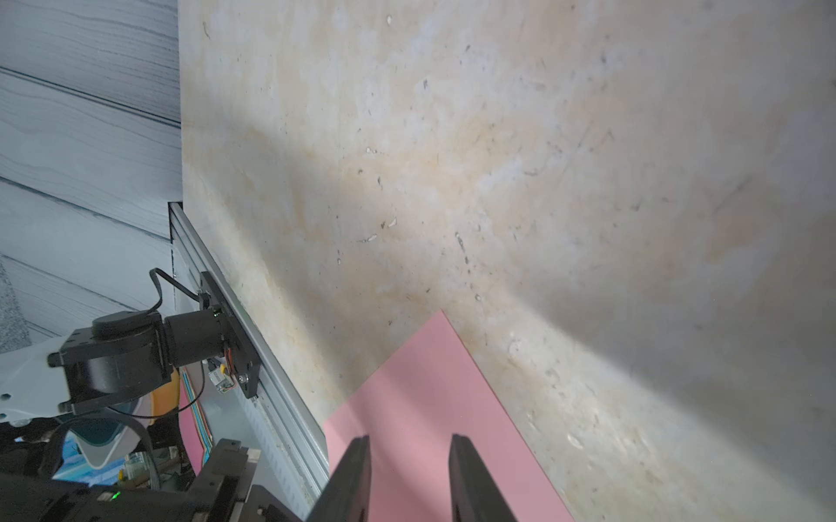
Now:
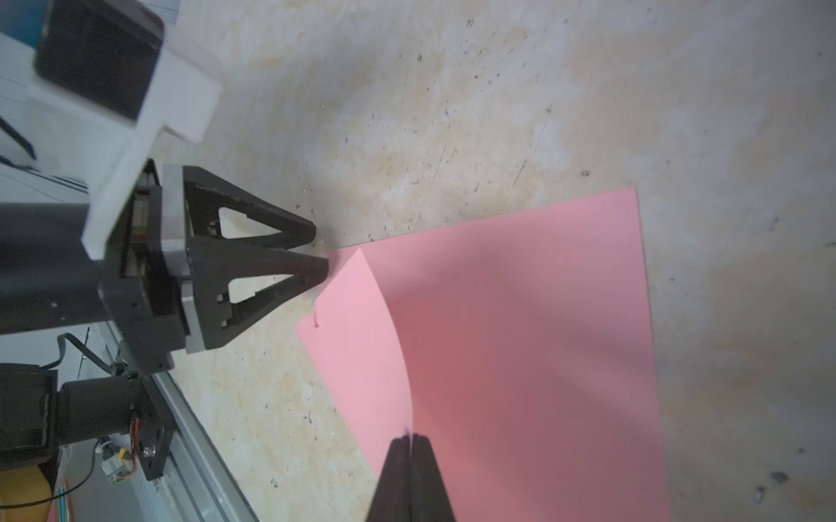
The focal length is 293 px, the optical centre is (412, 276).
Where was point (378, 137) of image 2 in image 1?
[471, 100]
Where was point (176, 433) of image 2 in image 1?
[262, 367]
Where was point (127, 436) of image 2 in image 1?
[223, 358]
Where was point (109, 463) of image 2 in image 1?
[214, 375]
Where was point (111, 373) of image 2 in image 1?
[199, 303]
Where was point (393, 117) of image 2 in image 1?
[498, 71]
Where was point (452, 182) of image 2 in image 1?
[586, 198]
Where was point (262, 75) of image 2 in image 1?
out of view
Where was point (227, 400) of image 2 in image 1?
[303, 357]
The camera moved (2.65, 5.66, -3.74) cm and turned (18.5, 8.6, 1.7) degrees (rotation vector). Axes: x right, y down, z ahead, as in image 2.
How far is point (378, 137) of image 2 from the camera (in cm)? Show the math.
Match in image 1: (471, 100)
Lens distortion: small, but non-square pixels can throw off triangulation
Estimated depth ≈ 19.5 cm
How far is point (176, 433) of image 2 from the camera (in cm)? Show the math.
Match in image 1: (262, 367)
Lens distortion: small, but non-square pixels can throw off triangulation
Estimated depth ≈ 31.0 cm
